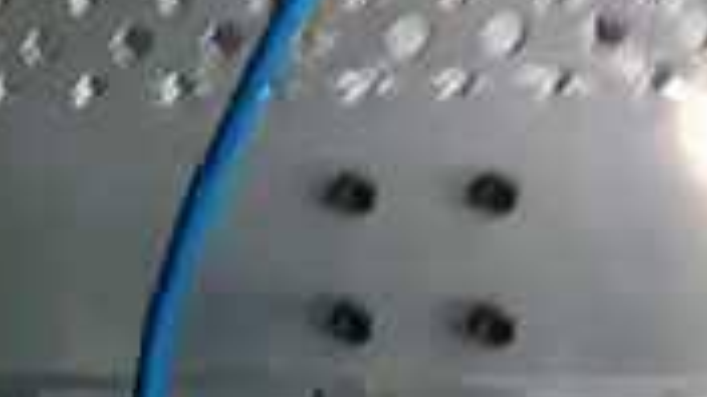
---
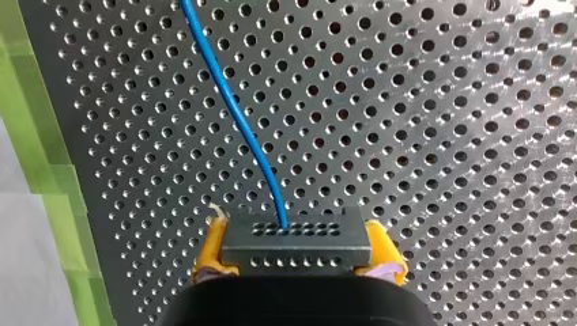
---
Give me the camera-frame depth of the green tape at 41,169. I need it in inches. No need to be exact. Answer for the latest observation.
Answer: 14
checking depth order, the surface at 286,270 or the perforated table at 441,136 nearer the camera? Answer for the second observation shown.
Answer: surface at 286,270
